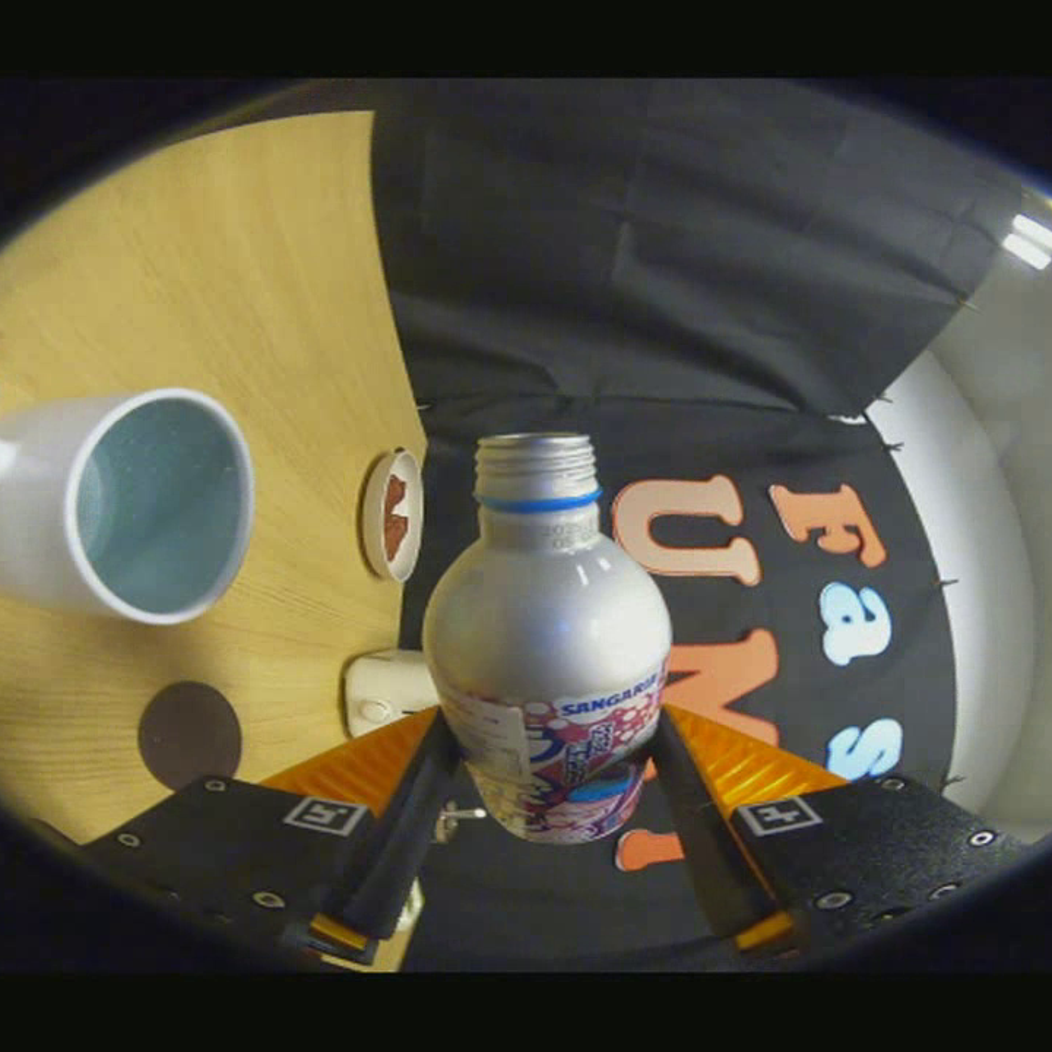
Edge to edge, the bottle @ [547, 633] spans 6.0 cm.
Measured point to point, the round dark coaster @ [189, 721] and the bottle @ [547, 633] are 25.6 cm apart.
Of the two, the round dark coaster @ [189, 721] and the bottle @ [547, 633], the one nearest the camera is the bottle.
